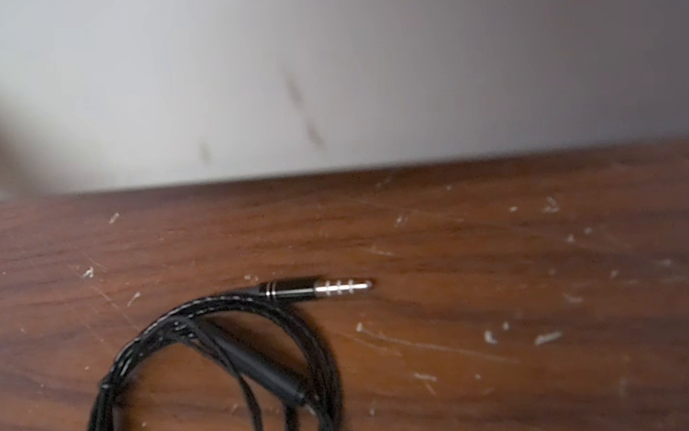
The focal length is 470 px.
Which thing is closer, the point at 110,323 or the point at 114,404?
the point at 114,404

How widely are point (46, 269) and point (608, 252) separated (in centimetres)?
19.1

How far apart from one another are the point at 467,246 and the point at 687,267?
41 mm

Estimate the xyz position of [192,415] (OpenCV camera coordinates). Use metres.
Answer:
(-0.041, 0.051, 0.118)

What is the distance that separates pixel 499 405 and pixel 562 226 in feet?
0.143

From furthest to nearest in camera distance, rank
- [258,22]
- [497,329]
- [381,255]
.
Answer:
[381,255], [497,329], [258,22]

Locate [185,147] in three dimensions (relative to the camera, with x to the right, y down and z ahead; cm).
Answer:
(-2.1, -0.8, 6.1)

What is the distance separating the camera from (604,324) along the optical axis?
109mm

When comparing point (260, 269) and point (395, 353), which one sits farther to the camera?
point (260, 269)

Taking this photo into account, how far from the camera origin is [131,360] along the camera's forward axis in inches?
5.01

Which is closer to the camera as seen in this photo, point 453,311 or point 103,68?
point 103,68

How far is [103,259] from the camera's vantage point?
169 mm

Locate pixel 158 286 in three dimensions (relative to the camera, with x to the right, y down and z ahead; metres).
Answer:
(-0.064, 0.023, 0.153)

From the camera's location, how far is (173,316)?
12.8cm

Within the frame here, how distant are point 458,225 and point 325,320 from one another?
0.041 meters

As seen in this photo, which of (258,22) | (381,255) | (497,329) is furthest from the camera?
(381,255)

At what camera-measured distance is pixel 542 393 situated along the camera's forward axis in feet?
0.340

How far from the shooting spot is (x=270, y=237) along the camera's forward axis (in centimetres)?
15.1

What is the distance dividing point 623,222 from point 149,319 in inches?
5.09

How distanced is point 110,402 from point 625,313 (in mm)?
127

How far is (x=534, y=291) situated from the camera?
11.7 centimetres

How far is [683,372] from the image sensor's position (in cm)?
10.0

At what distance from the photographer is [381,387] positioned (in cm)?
11.2
